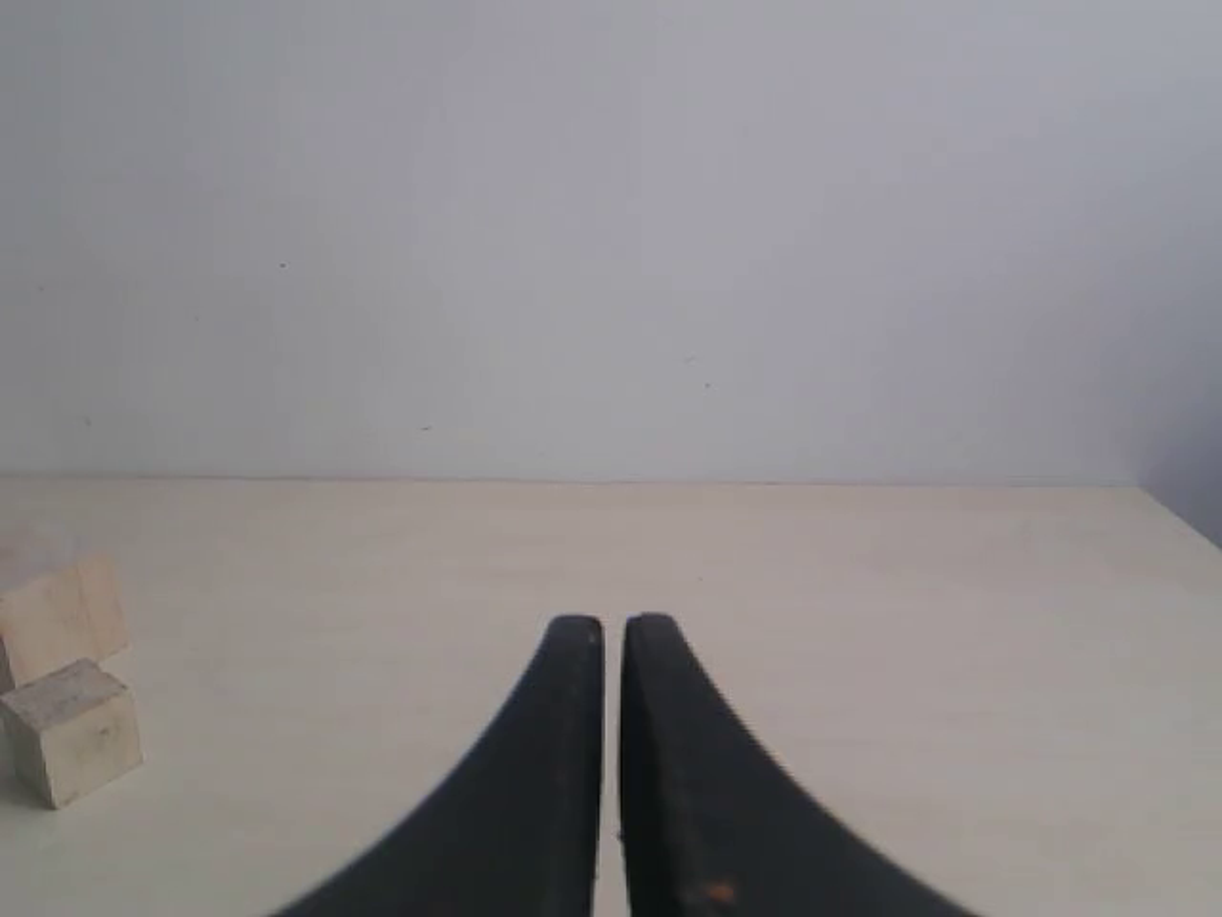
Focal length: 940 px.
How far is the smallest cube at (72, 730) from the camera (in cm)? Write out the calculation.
True size ~ 5.4 cm
Endpoints: (47, 674), (98, 787)
Apparent size = sqrt((98 - 47)**2 + (787 - 674)**2) = 124 px
Distance from the camera = focal length * true size / apparent size = 940 * 5.4 / 124 = 40.9 cm
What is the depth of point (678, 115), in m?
0.60
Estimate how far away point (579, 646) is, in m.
0.10
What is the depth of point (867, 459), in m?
0.70
